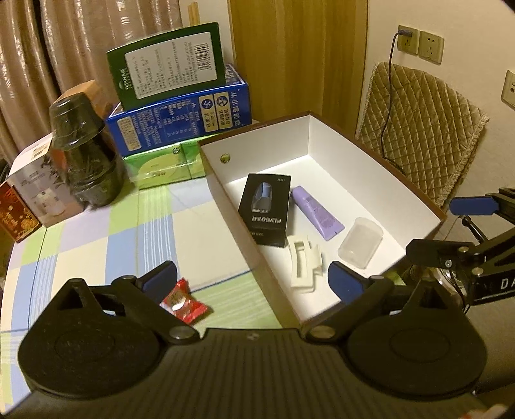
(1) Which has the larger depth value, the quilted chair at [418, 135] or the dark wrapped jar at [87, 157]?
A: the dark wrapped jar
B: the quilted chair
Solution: B
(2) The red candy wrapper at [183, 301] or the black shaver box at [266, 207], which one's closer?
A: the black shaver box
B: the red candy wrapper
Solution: B
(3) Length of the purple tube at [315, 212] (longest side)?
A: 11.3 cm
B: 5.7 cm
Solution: A
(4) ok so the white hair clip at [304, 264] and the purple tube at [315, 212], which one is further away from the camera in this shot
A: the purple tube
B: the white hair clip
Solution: A
